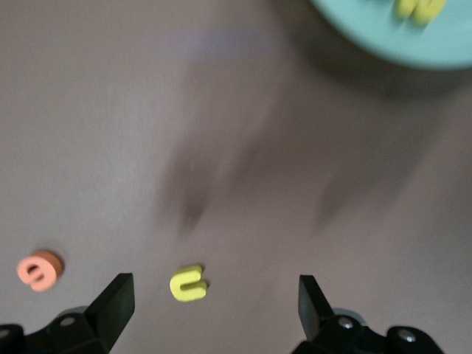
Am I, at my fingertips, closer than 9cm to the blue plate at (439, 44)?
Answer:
Nope
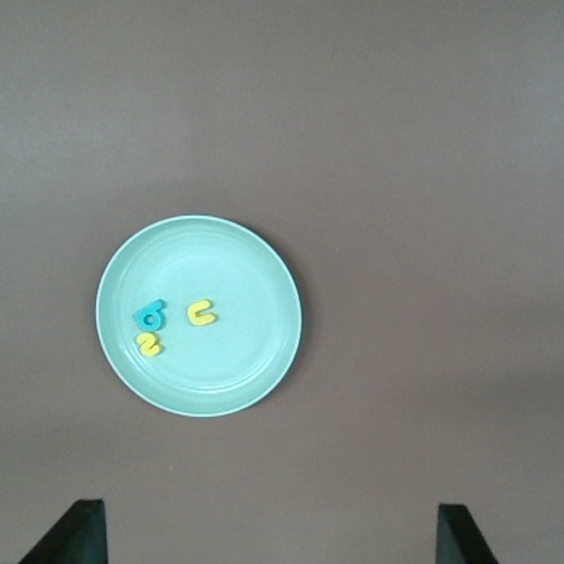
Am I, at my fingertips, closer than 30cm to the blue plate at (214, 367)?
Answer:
Nope
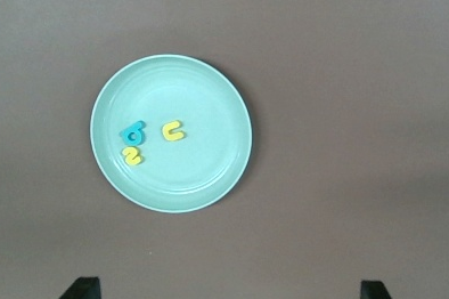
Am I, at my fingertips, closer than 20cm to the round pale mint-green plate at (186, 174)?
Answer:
Nope
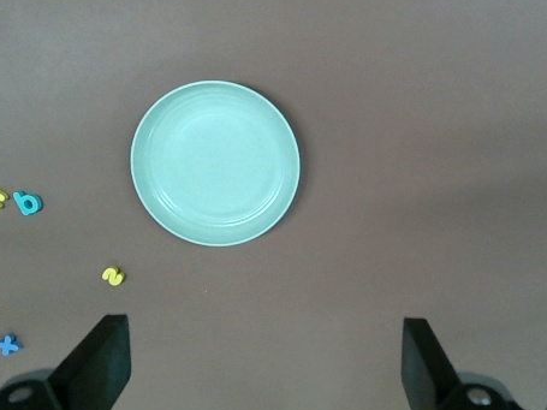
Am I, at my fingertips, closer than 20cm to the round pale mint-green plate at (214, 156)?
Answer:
Nope
